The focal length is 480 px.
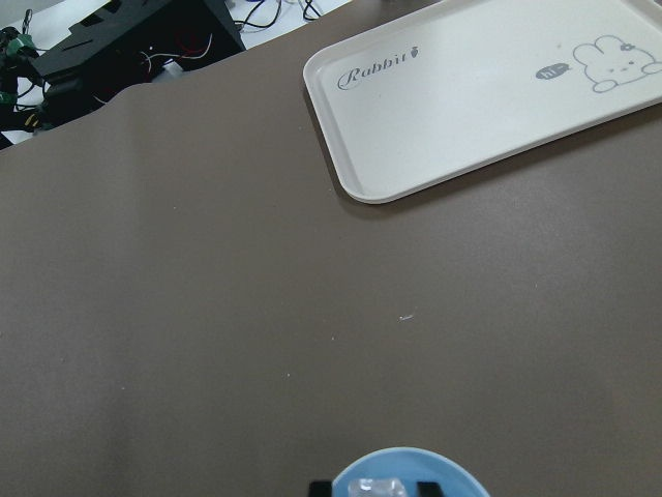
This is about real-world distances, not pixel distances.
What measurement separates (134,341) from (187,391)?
2.70 inches

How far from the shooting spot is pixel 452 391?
0.29m

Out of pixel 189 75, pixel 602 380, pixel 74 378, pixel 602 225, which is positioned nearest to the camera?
pixel 602 380

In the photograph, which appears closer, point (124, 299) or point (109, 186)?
point (124, 299)

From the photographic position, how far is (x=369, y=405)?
0.970 feet

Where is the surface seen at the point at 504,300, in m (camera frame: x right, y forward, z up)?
(0.111, 0.310, -0.035)

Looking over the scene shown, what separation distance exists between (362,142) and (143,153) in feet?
0.78

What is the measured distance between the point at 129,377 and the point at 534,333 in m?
0.28

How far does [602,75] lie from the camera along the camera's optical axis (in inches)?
15.42

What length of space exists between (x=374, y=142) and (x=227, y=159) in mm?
145

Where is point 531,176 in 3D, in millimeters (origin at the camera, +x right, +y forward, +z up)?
(149, 358, 53)

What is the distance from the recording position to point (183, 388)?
33.6cm

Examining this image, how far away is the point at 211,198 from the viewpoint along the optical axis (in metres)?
0.44

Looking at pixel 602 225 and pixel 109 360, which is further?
pixel 109 360

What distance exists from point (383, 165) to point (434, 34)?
6.91 inches

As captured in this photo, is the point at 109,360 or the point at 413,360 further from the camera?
the point at 109,360

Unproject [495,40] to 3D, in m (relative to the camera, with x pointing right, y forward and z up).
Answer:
(0.154, 0.451, 0.194)

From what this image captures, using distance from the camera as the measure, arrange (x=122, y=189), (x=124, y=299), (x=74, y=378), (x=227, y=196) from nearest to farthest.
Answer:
(x=74, y=378) → (x=124, y=299) → (x=227, y=196) → (x=122, y=189)

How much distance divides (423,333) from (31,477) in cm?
28.7

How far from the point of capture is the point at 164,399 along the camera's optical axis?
13.22 inches

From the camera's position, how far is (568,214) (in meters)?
0.33

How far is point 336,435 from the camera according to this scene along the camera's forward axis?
29.1 centimetres

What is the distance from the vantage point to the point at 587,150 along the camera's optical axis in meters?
0.36
